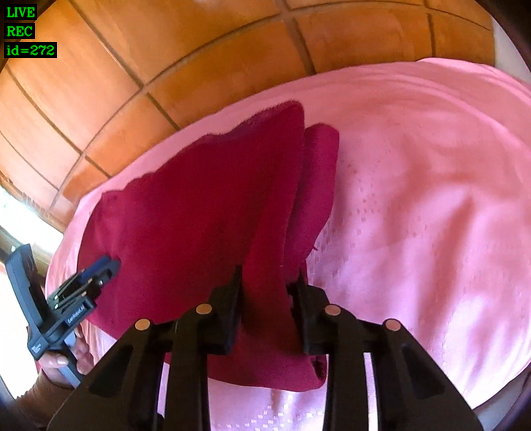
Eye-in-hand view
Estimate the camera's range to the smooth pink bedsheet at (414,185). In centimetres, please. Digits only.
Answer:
13.2
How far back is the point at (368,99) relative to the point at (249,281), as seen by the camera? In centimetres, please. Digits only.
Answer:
12.3
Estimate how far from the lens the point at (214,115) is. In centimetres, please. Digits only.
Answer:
40.9
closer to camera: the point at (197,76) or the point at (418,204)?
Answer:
point at (418,204)
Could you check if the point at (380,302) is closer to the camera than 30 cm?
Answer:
yep
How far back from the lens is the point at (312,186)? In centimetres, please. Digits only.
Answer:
12.4
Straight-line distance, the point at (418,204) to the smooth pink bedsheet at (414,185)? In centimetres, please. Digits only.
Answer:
1.9
